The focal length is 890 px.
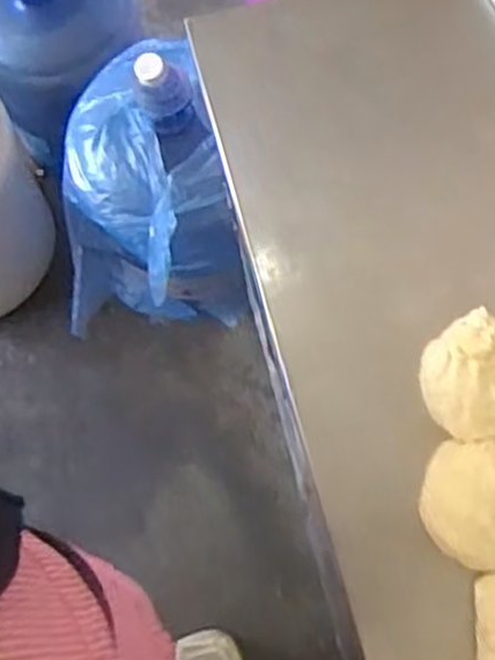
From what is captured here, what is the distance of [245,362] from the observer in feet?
4.408

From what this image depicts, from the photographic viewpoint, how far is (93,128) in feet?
3.452

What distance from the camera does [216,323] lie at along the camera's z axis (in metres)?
1.346

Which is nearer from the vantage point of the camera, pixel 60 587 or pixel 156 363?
pixel 60 587

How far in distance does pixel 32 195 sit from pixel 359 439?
2.717ft

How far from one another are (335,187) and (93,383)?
2.792 ft

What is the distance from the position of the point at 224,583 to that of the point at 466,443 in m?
0.840

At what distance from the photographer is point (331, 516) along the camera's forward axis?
57.0cm

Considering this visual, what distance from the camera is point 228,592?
4.230 ft

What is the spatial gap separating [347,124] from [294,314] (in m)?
0.138

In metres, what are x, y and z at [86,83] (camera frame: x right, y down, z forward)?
(-0.203, -0.309, 1.089)

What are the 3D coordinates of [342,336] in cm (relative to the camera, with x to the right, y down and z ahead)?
(6.0, 0.3, 56.6)

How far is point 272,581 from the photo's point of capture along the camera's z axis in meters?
1.280

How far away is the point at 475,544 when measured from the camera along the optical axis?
0.498 meters

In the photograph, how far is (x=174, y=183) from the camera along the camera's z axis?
100.6 centimetres

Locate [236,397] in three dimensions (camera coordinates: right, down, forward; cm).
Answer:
(-1.5, 9.2, 135.0)

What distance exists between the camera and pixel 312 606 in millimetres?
1260

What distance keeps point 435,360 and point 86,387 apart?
3.019 ft

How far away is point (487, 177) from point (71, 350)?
0.913m
